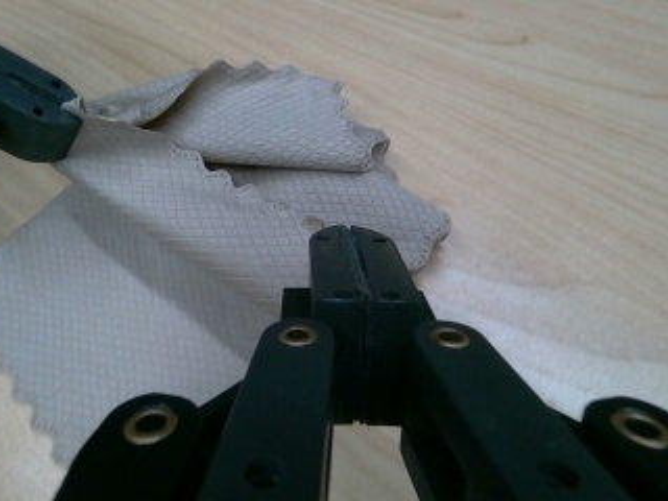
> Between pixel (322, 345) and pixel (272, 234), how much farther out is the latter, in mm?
Roughly 53 millimeters.
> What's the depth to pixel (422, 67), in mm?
Roughly 204 millimeters.
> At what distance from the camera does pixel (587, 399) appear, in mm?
Roughly 136 millimeters.
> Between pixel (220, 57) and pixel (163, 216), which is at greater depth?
Pixel (220, 57).
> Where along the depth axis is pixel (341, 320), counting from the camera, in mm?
Roughly 78 millimeters.
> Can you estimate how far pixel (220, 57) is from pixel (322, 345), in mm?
Roughly 188 millimeters.
